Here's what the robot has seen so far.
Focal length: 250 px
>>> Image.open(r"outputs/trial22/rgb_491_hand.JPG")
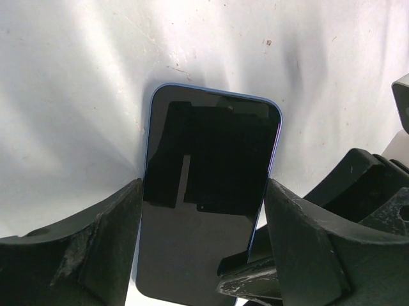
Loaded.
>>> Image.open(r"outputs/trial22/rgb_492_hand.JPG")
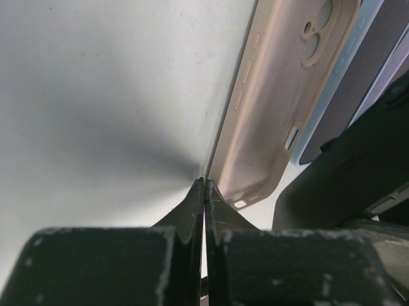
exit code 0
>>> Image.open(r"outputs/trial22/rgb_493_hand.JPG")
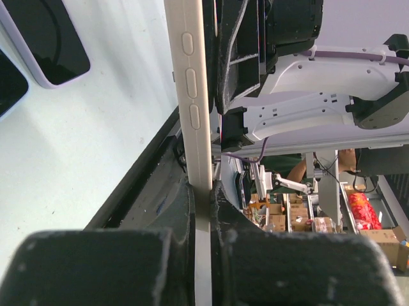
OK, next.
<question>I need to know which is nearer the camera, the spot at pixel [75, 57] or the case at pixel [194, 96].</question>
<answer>case at pixel [194, 96]</answer>
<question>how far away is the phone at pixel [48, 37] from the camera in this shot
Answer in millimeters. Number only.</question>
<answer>250</answer>
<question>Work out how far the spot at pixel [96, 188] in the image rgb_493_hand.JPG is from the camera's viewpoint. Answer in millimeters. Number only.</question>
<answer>309</answer>
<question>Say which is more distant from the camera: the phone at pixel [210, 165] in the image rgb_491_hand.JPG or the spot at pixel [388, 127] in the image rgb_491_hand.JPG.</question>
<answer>spot at pixel [388, 127] in the image rgb_491_hand.JPG</answer>
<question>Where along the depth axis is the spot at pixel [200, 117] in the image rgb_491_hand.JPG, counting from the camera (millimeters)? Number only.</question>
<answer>141</answer>
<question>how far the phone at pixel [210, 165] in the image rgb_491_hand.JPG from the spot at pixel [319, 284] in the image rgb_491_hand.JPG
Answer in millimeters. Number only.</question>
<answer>88</answer>
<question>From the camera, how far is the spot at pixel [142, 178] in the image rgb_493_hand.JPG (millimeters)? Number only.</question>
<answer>408</answer>
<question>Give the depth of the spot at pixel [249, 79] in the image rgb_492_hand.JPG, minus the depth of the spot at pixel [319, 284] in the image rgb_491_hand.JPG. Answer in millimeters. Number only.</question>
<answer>49</answer>
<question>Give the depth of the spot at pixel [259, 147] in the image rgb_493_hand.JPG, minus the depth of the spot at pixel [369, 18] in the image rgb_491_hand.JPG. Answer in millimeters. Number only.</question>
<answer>638</answer>
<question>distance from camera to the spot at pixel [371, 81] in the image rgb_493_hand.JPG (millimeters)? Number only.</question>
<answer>334</answer>
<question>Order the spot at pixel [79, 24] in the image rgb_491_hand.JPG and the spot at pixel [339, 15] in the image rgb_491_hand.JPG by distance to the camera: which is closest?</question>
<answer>spot at pixel [79, 24] in the image rgb_491_hand.JPG</answer>
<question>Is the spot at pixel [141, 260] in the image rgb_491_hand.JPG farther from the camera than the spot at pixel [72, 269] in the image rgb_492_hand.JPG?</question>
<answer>yes</answer>
